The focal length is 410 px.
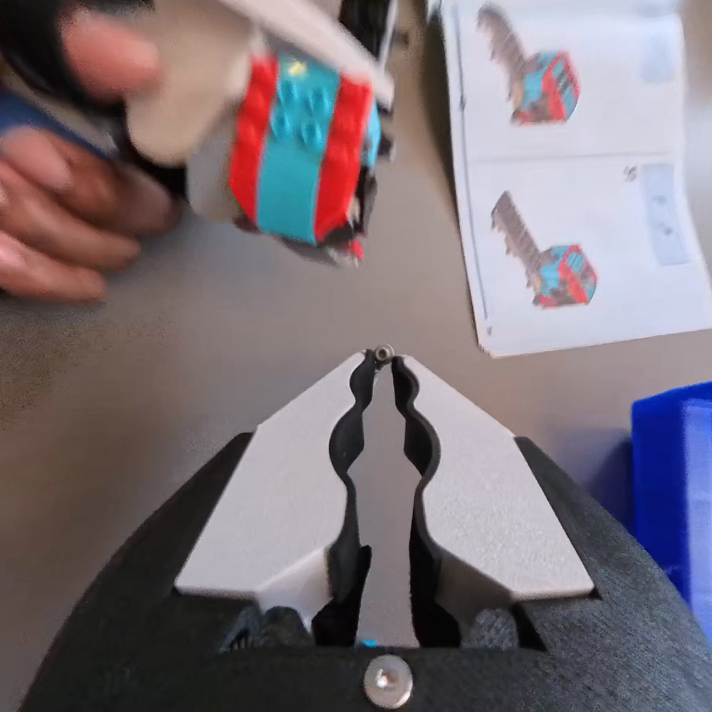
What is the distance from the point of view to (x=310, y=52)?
5.12 inches

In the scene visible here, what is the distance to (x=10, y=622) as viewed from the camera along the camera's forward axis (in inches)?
6.65

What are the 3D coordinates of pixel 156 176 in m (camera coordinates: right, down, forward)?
(-0.074, -0.066, 0.172)

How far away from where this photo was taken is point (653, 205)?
8.67 inches

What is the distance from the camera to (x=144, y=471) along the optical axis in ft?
0.607

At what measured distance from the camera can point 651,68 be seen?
221mm

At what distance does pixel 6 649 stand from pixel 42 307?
0.468ft

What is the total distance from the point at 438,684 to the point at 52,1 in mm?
173

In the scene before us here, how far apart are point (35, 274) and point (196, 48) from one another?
9.1 centimetres

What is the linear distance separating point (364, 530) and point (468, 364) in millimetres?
92

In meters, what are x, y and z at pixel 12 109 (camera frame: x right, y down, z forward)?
(-0.107, -0.076, 0.150)

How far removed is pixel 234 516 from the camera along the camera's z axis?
7.5cm

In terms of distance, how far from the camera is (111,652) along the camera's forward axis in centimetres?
5.5

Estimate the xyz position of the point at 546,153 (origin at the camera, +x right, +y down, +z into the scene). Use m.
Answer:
(0.101, -0.104, 0.221)

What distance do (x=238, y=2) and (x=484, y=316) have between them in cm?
14.6

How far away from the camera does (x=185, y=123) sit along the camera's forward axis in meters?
0.134

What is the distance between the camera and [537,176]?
0.220 metres

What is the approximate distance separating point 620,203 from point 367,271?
14.1cm
